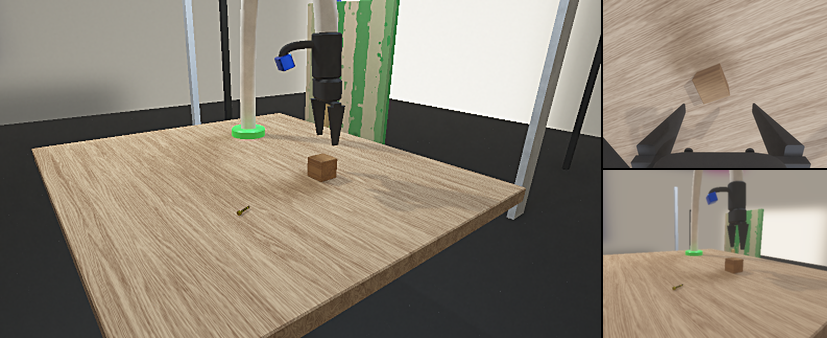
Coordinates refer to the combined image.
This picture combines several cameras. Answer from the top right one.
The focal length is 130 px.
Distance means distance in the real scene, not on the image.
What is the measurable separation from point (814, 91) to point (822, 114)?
0.05 m

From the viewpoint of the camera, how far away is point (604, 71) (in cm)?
21.7

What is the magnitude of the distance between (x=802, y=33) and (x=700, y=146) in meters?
0.27

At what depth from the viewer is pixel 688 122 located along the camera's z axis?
24.7cm

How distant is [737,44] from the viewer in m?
0.19

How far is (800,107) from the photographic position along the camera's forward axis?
22.5 cm

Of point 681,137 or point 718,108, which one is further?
point 681,137

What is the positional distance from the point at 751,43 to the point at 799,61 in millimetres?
81

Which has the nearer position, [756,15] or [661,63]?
[756,15]

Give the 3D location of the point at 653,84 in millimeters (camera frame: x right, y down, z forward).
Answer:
(-107, 1, 222)

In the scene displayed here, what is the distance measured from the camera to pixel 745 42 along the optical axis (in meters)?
0.19

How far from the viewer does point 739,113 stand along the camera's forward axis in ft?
0.77

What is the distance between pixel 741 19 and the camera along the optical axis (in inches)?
7.09

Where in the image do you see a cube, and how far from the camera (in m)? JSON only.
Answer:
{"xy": [711, 84], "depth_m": 0.173}

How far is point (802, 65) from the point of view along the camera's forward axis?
0.653ft

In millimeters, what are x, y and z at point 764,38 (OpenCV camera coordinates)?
(72, -67, 187)

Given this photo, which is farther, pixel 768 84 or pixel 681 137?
pixel 681 137

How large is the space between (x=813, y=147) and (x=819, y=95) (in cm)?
11.5
